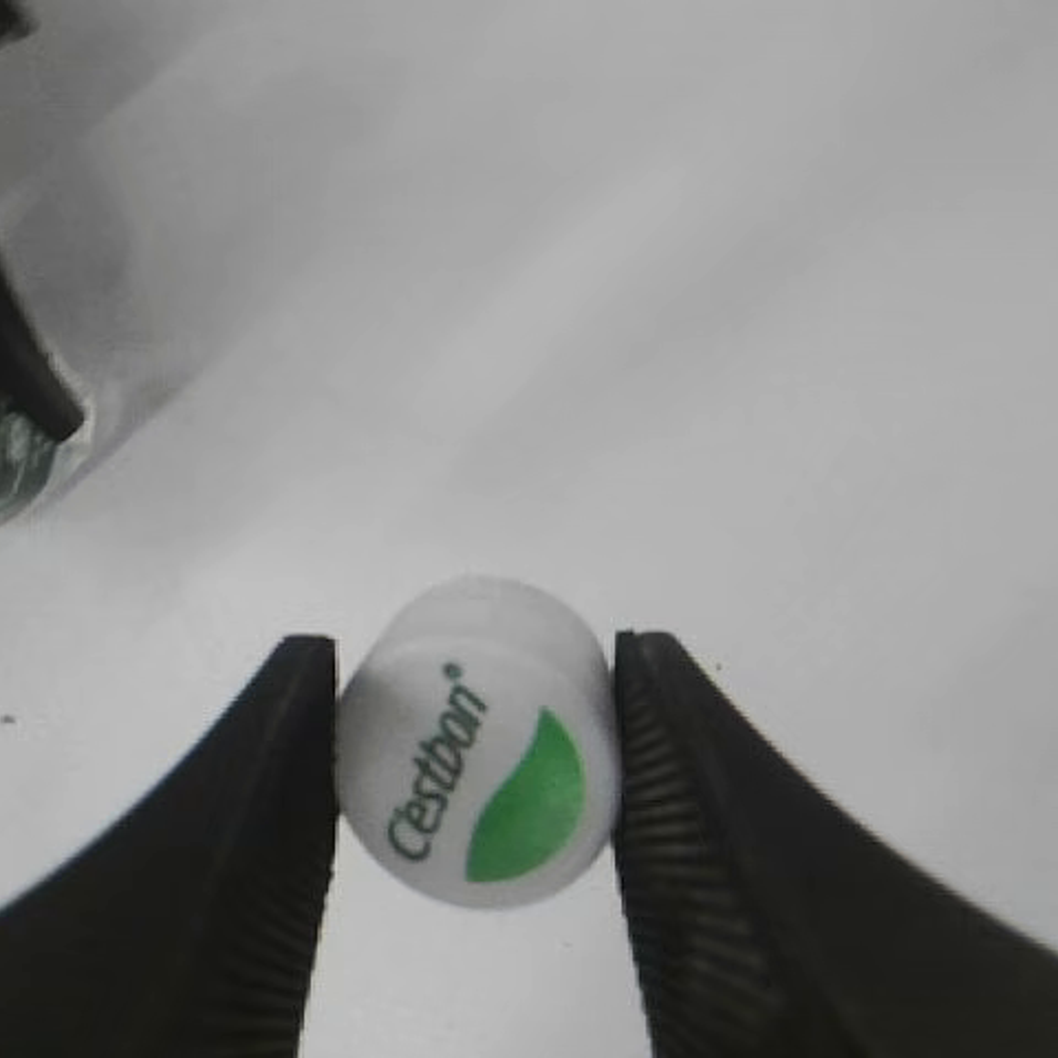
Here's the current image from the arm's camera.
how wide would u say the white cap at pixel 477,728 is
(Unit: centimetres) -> I'd say 2.8 centimetres.
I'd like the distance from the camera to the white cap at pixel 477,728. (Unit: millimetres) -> Somewhere near 106 millimetres.
